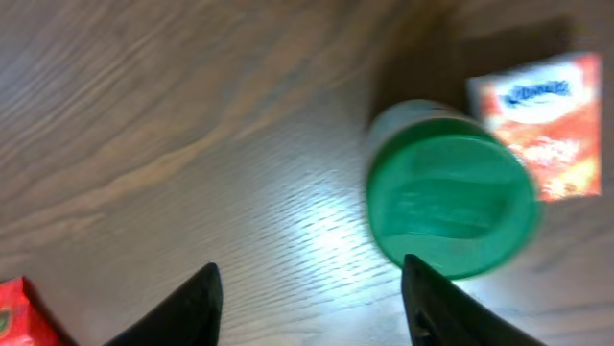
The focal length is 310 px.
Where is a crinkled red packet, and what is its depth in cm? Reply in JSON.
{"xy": [535, 101], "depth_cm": 15.8}
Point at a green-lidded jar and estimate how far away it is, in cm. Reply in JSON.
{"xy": [455, 206], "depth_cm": 11.5}
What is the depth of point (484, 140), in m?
0.109
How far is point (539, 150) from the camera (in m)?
0.164
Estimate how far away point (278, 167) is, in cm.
22.1
